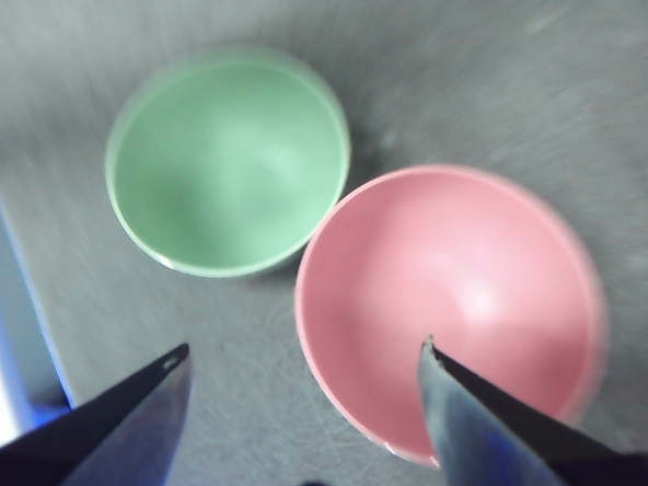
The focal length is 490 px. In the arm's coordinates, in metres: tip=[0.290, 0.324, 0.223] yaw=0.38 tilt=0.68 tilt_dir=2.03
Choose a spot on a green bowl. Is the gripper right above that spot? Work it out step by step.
Green bowl: at (228, 152)
Going straight down, the gripper lands at: (320, 393)
Error right in the picture: about -0.068 m
Error up in the picture: about 0.169 m
Picture right, in the arm's axes = (cos(yaw), sin(yaw)) = (cos(0.38), sin(0.38)) = (0.929, 0.371)
Picture up, in the arm's axes = (-sin(yaw), cos(yaw)) = (-0.371, 0.929)
Move = error right * picture right + error up * picture up = -0.068 * (0.929, 0.371) + 0.169 * (-0.371, 0.929) = (-0.126, 0.132) m
Target = tip + move = (0.290, 0.324) + (-0.126, 0.132) = (0.164, 0.456) m
Distance to move = sqrt((-0.126)^2 + 0.132^2) = 0.182 m
Lined up (within 0.02 m)? 0.182 >= 0.02, so no
